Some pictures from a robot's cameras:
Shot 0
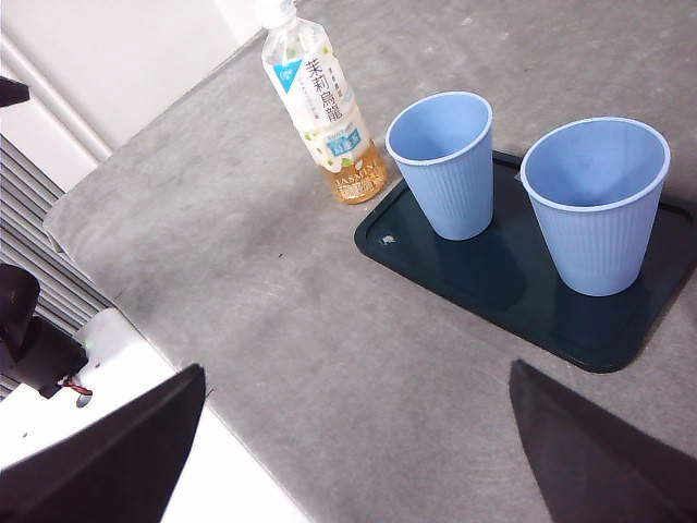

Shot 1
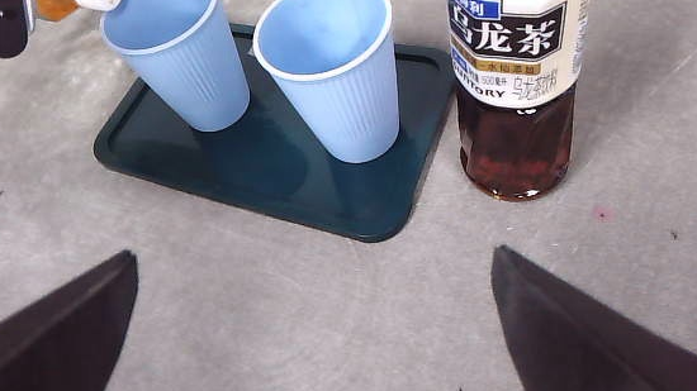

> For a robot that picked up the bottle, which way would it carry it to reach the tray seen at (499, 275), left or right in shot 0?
Right.
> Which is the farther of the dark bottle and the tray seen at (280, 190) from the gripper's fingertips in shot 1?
The tray.
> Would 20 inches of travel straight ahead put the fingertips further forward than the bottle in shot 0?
Yes.
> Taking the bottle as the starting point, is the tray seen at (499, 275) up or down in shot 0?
Down.
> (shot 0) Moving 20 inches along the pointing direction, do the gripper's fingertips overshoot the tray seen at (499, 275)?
Yes.
